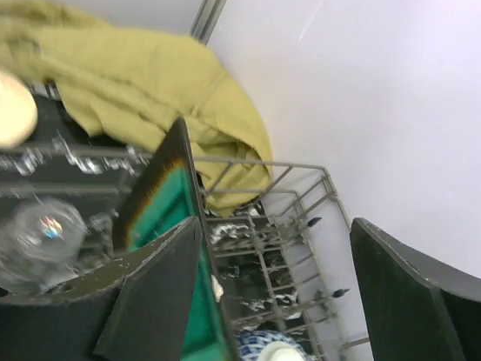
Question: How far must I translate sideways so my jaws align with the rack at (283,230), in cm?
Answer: right by 1.1

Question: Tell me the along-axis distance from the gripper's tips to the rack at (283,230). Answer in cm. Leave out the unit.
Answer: 20.7

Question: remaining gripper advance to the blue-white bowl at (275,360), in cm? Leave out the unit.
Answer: 0.7

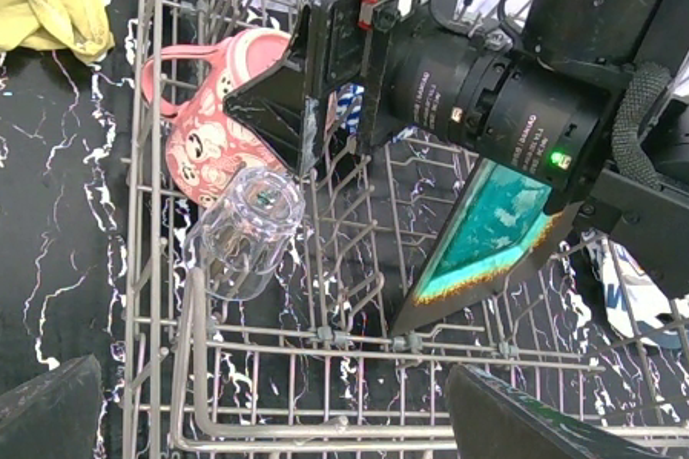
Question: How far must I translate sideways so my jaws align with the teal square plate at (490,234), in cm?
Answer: right by 16.8

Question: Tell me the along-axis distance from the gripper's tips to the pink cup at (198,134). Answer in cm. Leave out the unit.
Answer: 27.4

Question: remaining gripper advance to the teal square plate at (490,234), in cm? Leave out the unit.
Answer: 27.8

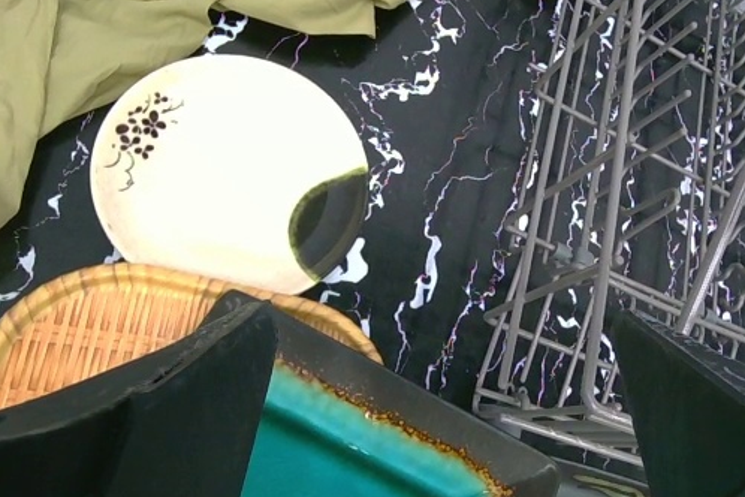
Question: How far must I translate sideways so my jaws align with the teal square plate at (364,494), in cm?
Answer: left by 4.5

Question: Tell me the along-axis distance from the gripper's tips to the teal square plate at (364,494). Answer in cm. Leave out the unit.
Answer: 1.3

